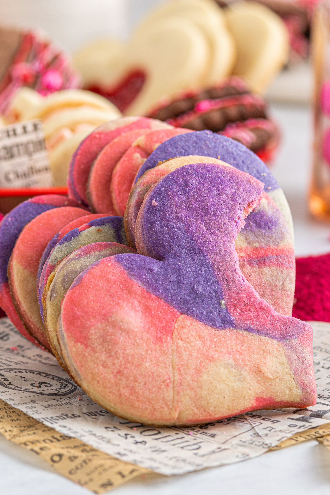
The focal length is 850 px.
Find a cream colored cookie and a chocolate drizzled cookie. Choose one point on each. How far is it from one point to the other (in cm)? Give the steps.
Cream colored cookie: at (167, 61), depth ~ 46.8 cm
Chocolate drizzled cookie: at (225, 115), depth ~ 38.9 cm
Offset across the image ~ 5.0 cm
Depth offset = 46.8 - 38.9 = 7.9 cm
Straight-line distance = sqrt(offset across the image**2 + depth offset**2) = sqrt(5.0**2 + 7.9**2) = 9.3 cm
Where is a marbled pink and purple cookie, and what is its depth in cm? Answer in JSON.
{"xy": [185, 313], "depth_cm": 20.5}
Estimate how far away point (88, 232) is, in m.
0.219
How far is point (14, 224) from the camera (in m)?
0.239
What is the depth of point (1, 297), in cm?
23.6
